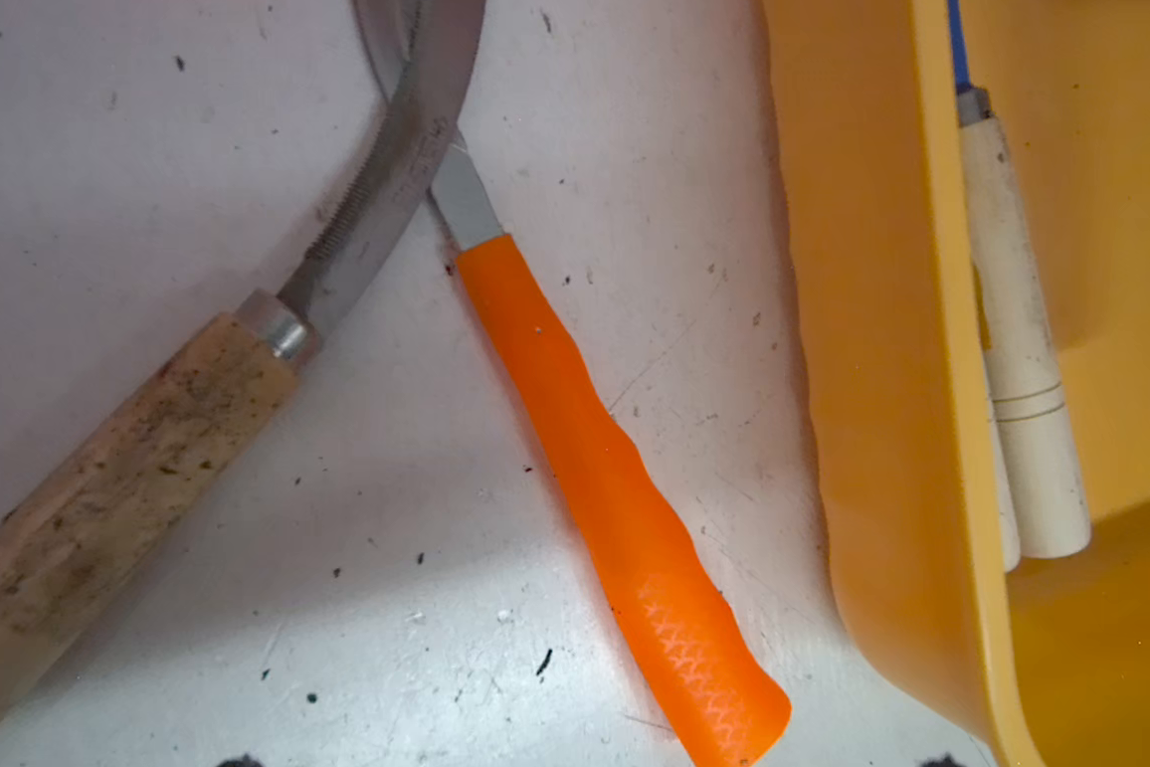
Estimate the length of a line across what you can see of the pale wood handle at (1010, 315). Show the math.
Actual span: about 12.4 cm
Endpoints: (971, 123), (1060, 556)
Apparent span = sqrt((1060 - 971)^2 + (556 - 123)^2) = 442 px
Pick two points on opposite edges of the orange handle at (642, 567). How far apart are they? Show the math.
Actual span: about 14.1 cm
Endpoints: (458, 259), (757, 759)
Apparent span = sqrt((757 - 458)^2 + (759 - 259)^2) = 583 px
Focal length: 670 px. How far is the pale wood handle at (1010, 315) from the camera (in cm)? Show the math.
Distance from the camera = focal length * actual span / apparent span = 670 * 12.4 / 442 = 18.8 cm
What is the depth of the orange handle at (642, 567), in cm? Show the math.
Distance from the camera = focal length * actual span / apparent span = 670 * 14.1 / 583 = 16.2 cm
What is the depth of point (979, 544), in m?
0.14
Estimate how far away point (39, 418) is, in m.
0.14
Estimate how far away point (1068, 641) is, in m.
0.21
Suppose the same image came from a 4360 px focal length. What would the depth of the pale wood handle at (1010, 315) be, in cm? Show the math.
Distance from the camera = focal length * actual span / apparent span = 4360 * 12.4 / 442 = 122.3 cm
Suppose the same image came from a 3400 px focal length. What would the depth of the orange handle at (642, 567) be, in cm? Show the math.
Distance from the camera = focal length * actual span / apparent span = 3400 * 14.1 / 583 = 82.2 cm
